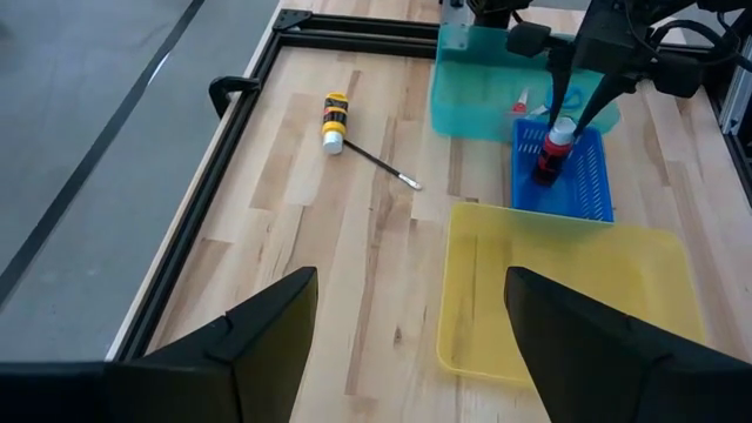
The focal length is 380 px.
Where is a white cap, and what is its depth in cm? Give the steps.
Location: (562, 131)
Opposite edges: (558, 145), (565, 116)
Size in pixels = sqrt((565 - 558)**2 + (145 - 116)**2) = 30 px
Real size ~ 3.5 cm
Distance from the camera = focal length * real size / size in pixels = 380 * 3.5 / 30 = 44.3 cm
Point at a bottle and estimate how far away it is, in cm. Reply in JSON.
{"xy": [335, 101], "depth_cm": 57.2}
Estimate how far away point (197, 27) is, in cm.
216.7
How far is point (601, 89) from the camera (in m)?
0.403
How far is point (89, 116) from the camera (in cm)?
182.9
